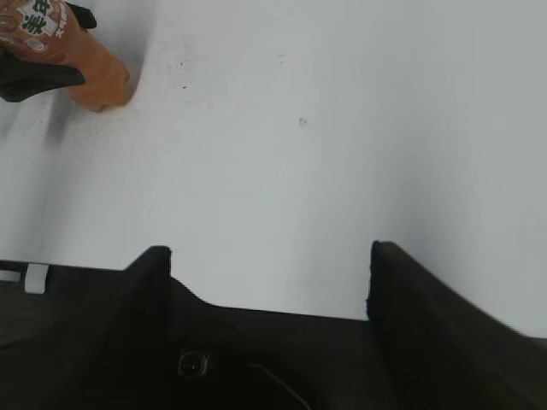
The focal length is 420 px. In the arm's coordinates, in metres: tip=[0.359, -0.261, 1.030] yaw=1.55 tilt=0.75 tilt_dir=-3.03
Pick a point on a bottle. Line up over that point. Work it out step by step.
Bottle: at (40, 30)
Going straight down, the gripper lands at: (303, 309)
Gap right in the image ≈ -0.184 m
Gap up in the image ≈ 0.199 m
Image right, in the arm's axes = (cos(yaw), sin(yaw)) = (cos(1.55), sin(1.55)) = (0.021, 1.000)
Image up, in the arm's axes = (-sin(yaw), cos(yaw)) = (-1.000, 0.021)
Move = gap right * image right + gap up * image up = -0.184 * (0.021, 1.000) + 0.199 * (-1.000, 0.021) = (-0.203, -0.180) m
Target = tip + move = (0.359, -0.261) + (-0.203, -0.180) = (0.156, -0.441) m
Length of the move = sqrt((-0.203)^2 + (-0.180)^2) = 0.271 m
Already lined up (within 0.02 m)? 0.271 >= 0.02, so no
